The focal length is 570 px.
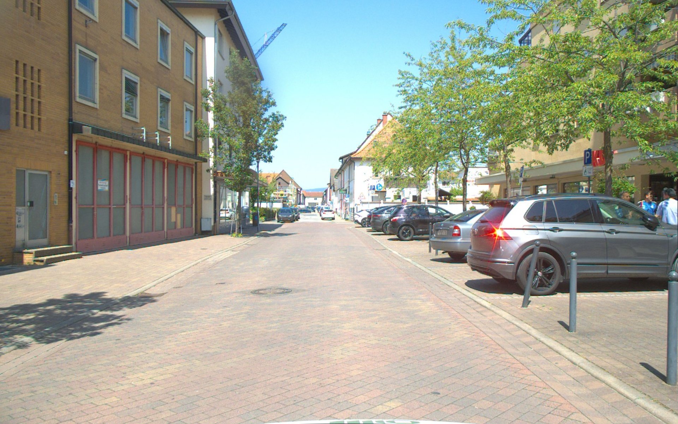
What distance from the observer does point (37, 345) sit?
6.91m

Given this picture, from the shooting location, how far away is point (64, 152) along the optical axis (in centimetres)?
1702

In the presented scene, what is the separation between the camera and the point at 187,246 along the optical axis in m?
23.2

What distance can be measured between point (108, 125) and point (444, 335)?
659 inches

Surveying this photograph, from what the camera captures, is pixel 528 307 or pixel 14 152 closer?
pixel 528 307

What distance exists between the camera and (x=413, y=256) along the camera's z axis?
18659 mm

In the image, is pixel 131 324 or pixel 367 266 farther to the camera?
pixel 367 266

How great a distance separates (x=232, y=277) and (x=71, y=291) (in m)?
3.48

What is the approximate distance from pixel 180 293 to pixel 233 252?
397 inches

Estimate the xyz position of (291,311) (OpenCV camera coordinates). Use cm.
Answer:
(-82, 150, 875)

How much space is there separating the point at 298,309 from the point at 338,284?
281 centimetres

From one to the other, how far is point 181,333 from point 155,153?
59.2 feet

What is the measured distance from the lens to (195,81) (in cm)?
2905

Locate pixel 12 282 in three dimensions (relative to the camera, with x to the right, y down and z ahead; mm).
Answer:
(-6943, 1462, 11911)

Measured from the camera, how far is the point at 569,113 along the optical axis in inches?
533

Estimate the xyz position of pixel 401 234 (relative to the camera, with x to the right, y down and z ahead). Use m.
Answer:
(2.64, 1.15, 26.57)

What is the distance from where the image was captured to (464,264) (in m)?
15.3

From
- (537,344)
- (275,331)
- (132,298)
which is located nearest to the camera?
(537,344)

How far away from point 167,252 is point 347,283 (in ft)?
32.4

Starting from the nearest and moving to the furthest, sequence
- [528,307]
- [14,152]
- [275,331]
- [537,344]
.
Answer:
1. [537,344]
2. [275,331]
3. [528,307]
4. [14,152]

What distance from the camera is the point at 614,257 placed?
9525 mm

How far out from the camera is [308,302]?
943 cm

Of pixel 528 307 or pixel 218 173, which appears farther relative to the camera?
pixel 218 173
